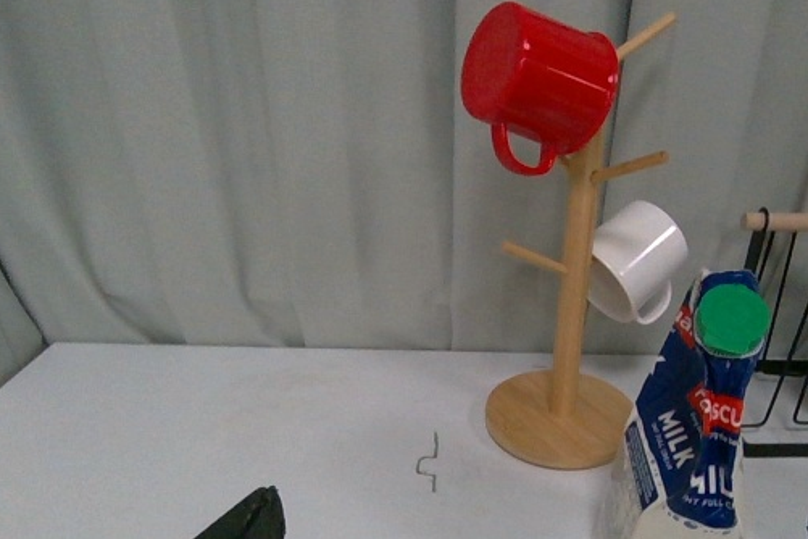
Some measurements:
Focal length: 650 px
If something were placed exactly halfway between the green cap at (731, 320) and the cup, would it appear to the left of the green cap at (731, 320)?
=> yes
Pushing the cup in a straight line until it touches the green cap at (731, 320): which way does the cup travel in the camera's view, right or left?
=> right
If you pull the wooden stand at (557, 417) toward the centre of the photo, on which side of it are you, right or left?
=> left
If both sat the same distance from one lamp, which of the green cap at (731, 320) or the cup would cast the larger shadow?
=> the cup
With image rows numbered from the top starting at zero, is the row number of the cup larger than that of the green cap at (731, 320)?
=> no
